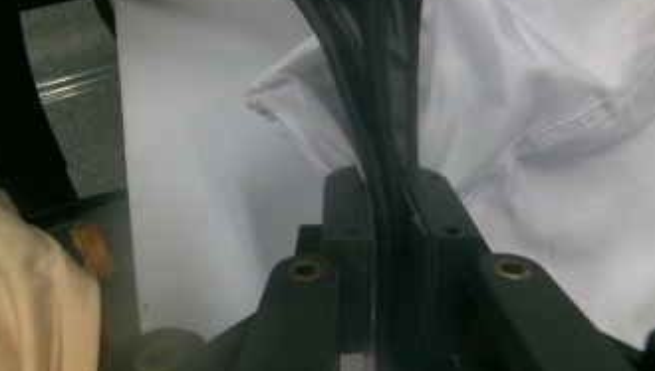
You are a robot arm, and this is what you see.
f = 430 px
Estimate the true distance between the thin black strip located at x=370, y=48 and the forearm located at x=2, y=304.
25.2 cm
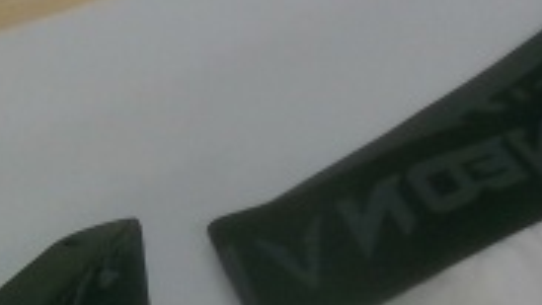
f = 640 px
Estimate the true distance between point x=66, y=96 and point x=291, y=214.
7.5 cm
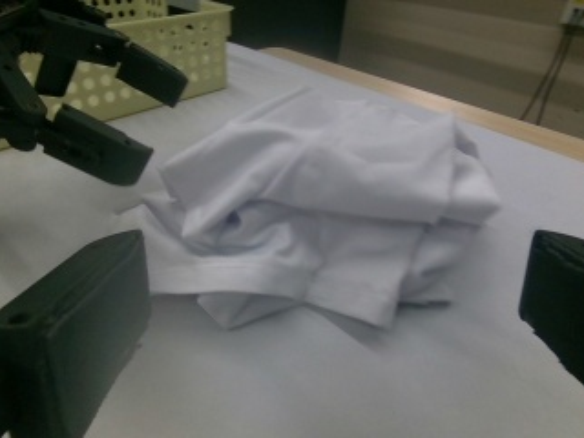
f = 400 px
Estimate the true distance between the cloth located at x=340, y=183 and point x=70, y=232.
17.3 cm
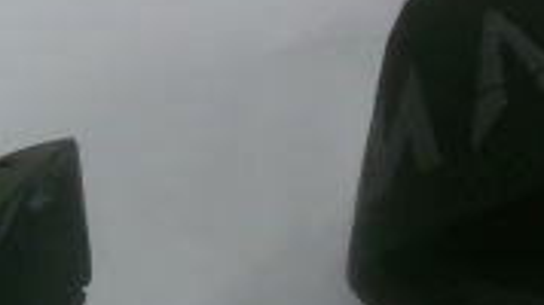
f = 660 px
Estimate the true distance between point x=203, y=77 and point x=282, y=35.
2.6 cm
